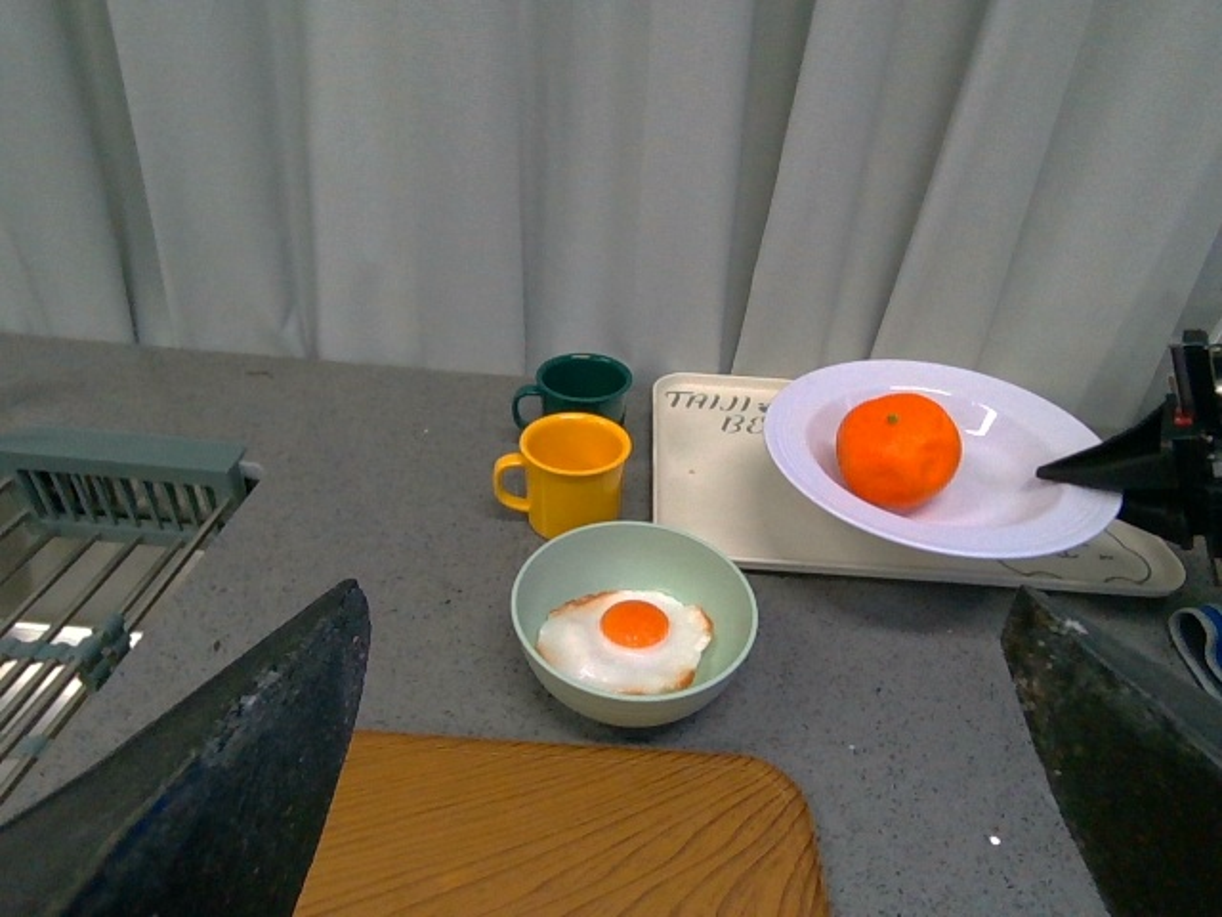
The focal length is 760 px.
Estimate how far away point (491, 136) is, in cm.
63.0
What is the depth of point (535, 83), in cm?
61.7
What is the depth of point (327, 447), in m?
0.64
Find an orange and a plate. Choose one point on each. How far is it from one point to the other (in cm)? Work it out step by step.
Orange: pixel (898, 440), depth ≈ 48.9 cm
Plate: pixel (999, 514), depth ≈ 48.2 cm
Offset across the image ≈ 7.9 cm
Depth offset = 48.9 - 48.2 = 0.7 cm
Straight-line distance = sqrt(offset across the image^2 + depth offset^2) = sqrt(7.9^2 + 0.7^2) = 7.9 cm
